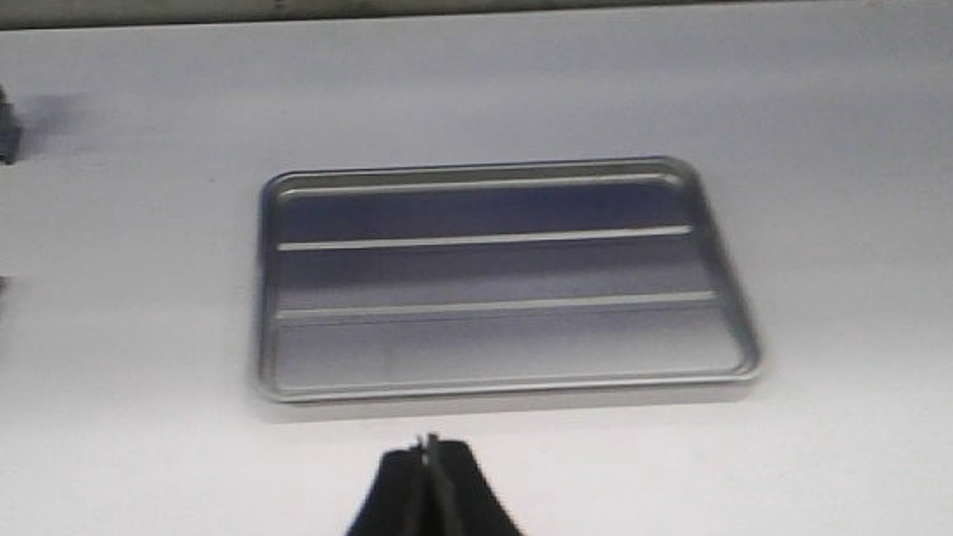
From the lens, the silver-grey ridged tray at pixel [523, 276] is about 42.8 centimeters away.
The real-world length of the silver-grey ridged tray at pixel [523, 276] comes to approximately 23.3 centimeters.
